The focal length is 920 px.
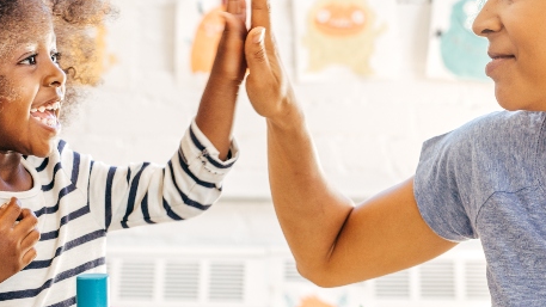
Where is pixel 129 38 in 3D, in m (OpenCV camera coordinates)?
(-0.37, -0.30, 2.39)

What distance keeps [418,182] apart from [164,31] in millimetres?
1452

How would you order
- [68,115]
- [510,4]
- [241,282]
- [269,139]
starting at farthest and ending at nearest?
[241,282] > [68,115] > [269,139] > [510,4]

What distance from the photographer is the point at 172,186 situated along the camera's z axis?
1.25 m

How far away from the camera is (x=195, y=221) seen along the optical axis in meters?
2.43

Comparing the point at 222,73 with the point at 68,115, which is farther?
the point at 68,115

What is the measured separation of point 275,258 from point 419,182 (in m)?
1.32

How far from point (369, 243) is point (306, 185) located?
0.34 feet

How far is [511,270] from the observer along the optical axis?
0.91m

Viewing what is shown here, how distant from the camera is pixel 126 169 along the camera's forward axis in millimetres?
1278

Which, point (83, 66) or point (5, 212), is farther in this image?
point (83, 66)

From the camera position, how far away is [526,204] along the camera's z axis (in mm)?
931

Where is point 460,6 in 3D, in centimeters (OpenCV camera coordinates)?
(48, -38, 236)

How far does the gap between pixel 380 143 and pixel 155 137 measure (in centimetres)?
58

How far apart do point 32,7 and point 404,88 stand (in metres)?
1.34

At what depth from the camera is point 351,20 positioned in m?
2.37

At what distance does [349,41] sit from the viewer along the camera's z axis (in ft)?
7.79

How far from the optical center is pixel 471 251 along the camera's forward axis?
2353mm

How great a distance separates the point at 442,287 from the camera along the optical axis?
231cm

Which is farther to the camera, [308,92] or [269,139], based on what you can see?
[308,92]

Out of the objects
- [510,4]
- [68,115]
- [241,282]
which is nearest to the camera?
[510,4]

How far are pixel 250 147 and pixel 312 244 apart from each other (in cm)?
129

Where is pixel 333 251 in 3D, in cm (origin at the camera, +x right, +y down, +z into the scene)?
(7, 12, 113)
